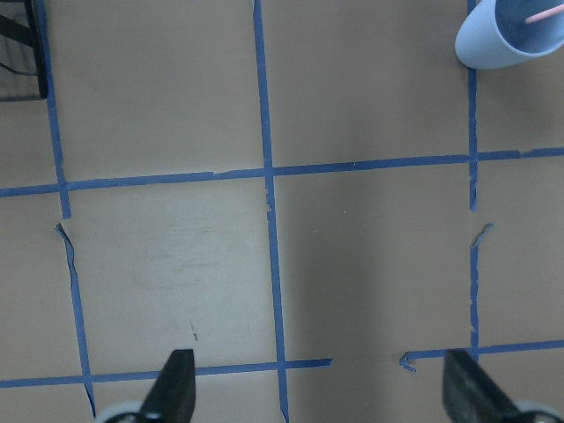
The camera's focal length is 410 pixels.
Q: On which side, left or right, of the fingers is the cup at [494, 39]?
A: right
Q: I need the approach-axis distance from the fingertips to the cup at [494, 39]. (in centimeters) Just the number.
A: 23.5
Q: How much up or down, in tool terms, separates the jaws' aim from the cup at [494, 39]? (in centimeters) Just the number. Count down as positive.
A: -19.1
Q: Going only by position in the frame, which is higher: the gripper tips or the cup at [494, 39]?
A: the cup at [494, 39]
